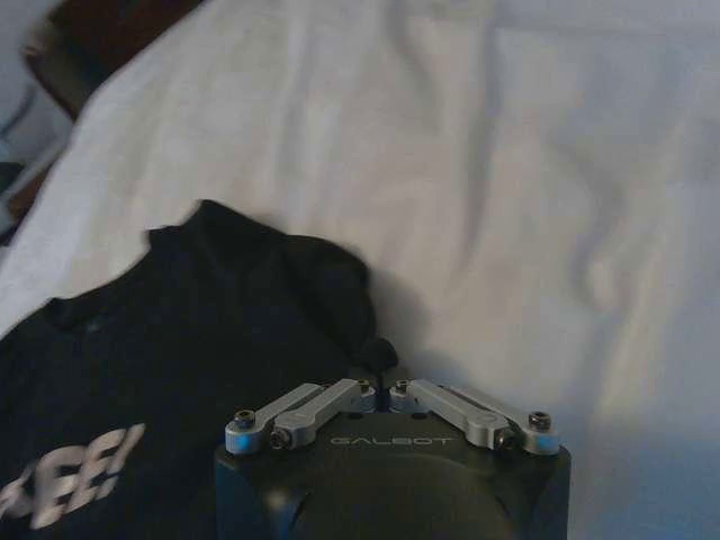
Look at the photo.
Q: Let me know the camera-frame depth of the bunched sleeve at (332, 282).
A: 27.5 cm
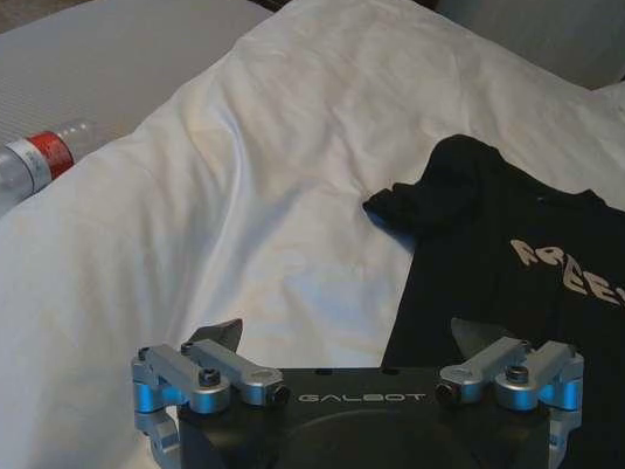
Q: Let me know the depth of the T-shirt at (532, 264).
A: 50.1 cm
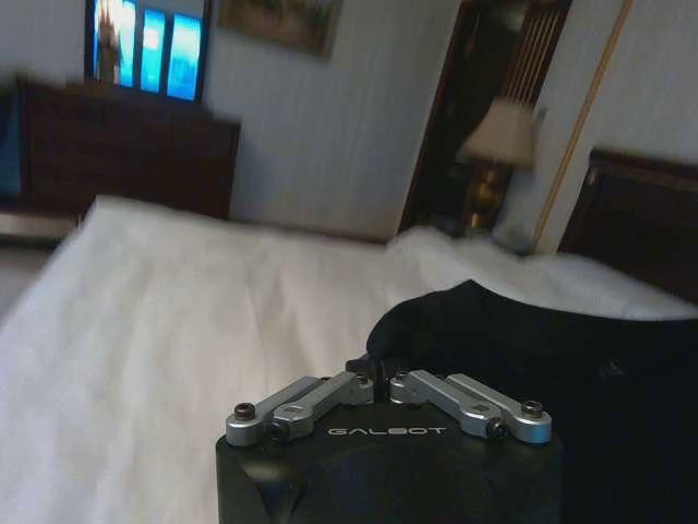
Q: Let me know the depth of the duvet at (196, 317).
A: 82.7 cm
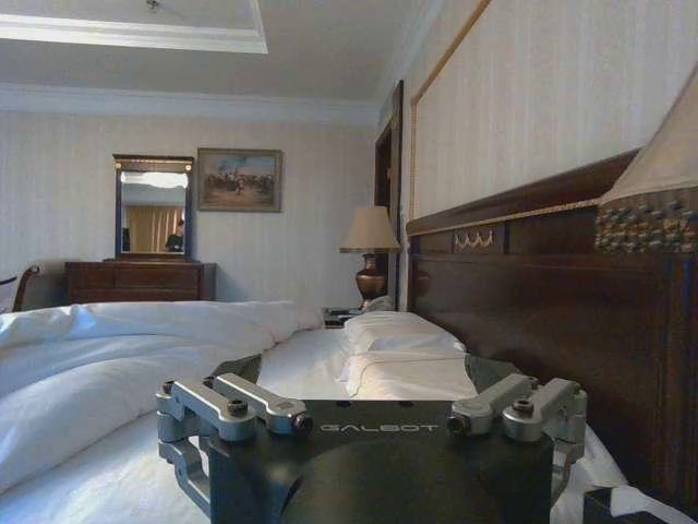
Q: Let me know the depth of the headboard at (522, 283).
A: 120.8 cm
